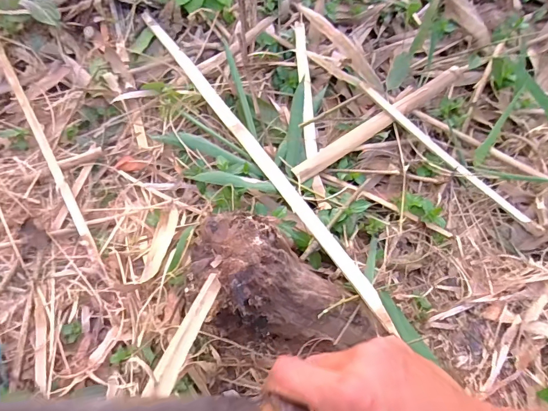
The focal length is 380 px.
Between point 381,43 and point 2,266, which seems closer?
point 2,266

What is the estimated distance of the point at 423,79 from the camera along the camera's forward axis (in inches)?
33.20

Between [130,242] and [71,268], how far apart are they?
104mm

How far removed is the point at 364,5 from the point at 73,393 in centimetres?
102.1

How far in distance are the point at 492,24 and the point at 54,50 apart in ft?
3.332

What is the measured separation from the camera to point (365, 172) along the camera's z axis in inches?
28.28

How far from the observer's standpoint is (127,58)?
0.920m

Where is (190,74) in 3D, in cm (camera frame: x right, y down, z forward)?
(-17.9, -28.0, 82.4)

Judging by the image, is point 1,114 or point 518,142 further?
point 1,114

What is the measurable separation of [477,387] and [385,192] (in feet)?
1.156

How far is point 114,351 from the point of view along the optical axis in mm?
596

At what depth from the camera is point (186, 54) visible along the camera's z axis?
0.880m

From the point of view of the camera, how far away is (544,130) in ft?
2.412

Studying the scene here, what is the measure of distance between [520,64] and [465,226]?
0.370 meters

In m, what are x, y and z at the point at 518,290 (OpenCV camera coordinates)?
(0.406, 0.141, 0.639)

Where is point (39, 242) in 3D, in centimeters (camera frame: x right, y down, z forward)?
(-41.6, 6.6, 68.5)

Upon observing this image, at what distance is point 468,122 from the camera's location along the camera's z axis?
792 mm

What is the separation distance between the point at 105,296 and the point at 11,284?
17.9cm

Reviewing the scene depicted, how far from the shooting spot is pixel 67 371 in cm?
58.7

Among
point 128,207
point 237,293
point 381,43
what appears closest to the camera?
point 237,293

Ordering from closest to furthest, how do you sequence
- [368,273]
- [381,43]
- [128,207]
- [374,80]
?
[368,273] → [128,207] → [374,80] → [381,43]

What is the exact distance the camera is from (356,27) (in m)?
0.914

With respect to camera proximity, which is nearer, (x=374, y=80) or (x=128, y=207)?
(x=128, y=207)
